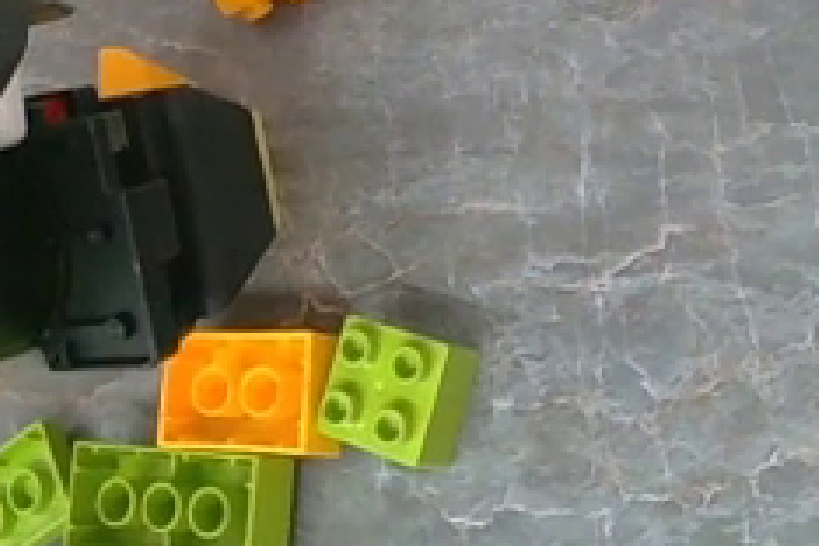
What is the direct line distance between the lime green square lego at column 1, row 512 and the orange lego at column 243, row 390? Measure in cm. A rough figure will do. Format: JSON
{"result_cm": 10}

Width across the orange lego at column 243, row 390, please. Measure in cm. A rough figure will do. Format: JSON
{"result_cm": 3}

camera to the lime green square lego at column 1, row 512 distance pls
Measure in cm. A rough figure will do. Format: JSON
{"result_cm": 41}

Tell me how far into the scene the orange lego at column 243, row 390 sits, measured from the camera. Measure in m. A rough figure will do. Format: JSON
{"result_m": 0.37}

